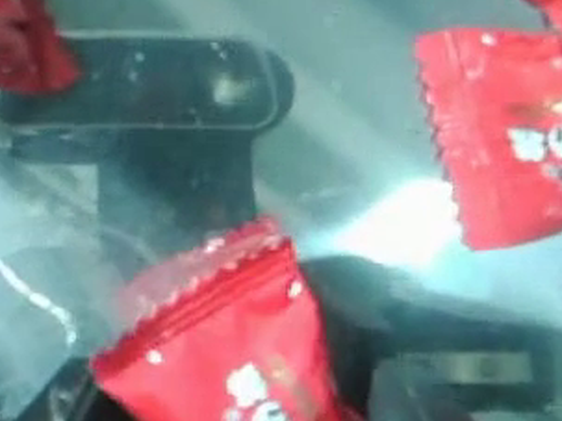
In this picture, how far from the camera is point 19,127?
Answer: 12.0 cm, roughly.
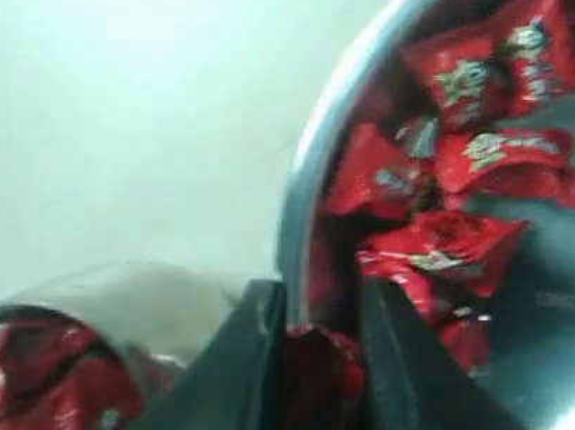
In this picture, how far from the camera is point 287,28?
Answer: 23.6 cm, roughly.
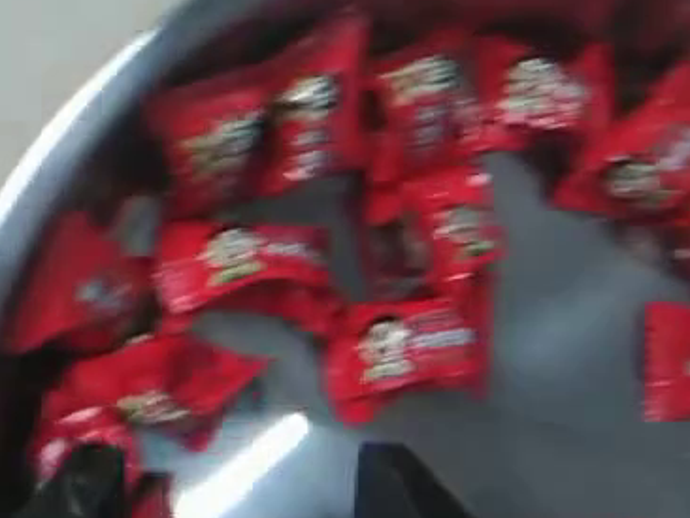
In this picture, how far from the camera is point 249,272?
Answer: 20.3 cm, roughly.
